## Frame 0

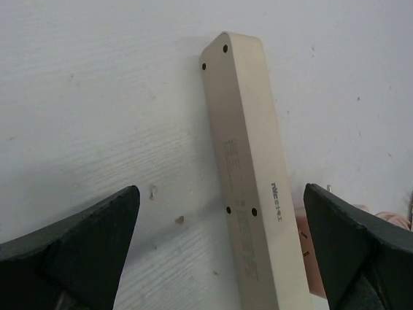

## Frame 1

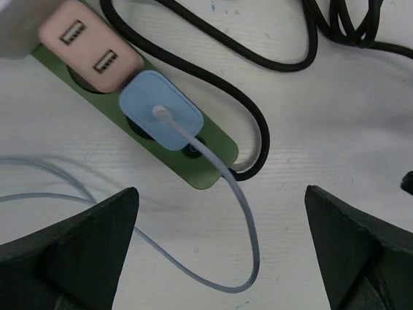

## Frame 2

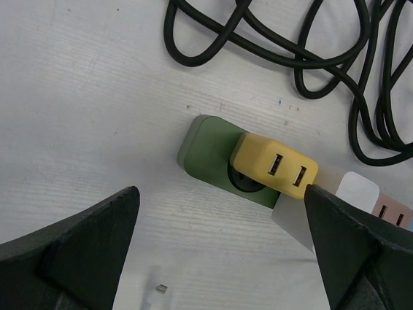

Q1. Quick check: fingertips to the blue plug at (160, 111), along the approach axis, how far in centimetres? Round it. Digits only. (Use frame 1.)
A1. 3

